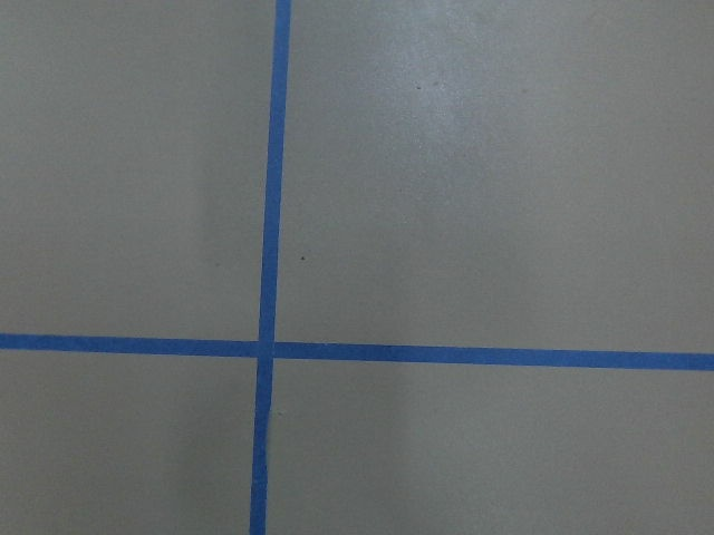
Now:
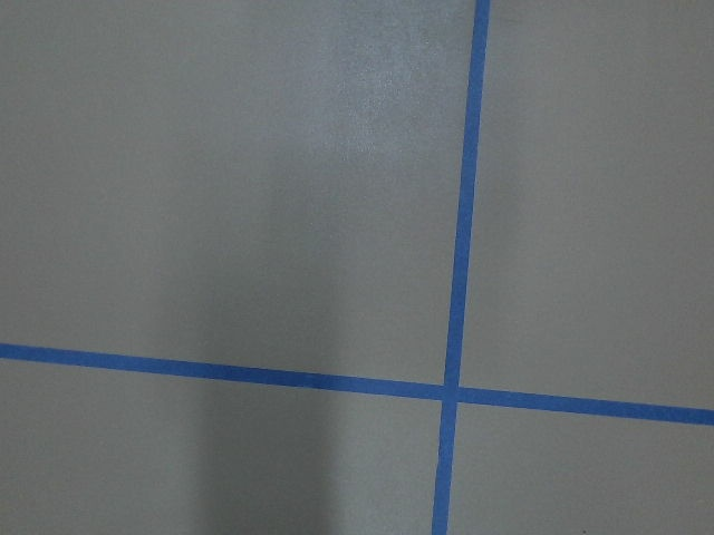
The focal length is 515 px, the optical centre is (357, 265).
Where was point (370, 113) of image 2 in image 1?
out of view
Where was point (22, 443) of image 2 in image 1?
[451, 455]
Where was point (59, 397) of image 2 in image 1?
[487, 401]
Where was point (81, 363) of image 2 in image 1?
[508, 362]
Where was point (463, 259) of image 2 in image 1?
out of view
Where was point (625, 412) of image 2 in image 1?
out of view
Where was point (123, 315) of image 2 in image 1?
[549, 306]
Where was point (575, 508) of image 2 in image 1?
out of view
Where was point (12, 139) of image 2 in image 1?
[398, 121]
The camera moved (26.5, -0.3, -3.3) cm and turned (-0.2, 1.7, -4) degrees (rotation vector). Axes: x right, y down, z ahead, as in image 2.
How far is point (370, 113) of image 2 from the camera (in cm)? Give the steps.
Match in image 1: out of view, so can't triangulate
Depth by eye: about 35.7 cm
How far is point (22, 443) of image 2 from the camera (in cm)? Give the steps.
Match in image 1: (451, 455)
Lens distortion: small
Corrected for the turn = (451, 455) rotated by (0.2, -1.7, 4) degrees = (422, 458)
Parallax in x = 422 - 22 = 400 px
Pixels from centre = 422 - 357 = 65 px
Depth = (focal length * move right - pixels from centre * move ahead) / parallax = (515 * 26.5 - 65 * (-3.3)) / 400 = (13647.5 - (-214.5)) / 400 = 13862 / 400 = 34.7 cm
